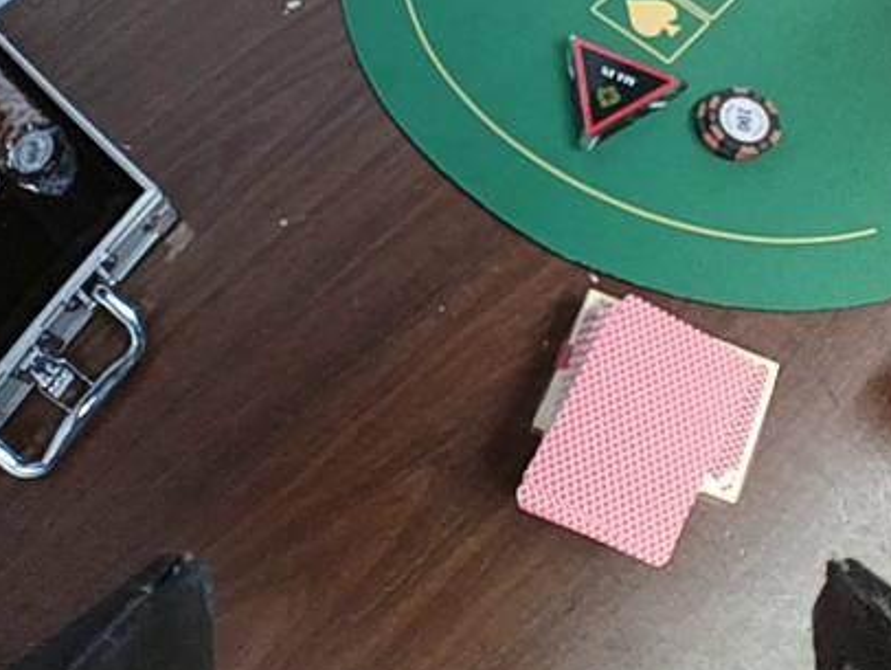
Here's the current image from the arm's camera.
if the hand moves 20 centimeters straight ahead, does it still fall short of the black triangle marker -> Yes
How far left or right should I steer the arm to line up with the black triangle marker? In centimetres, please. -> Right: 5.5 centimeters
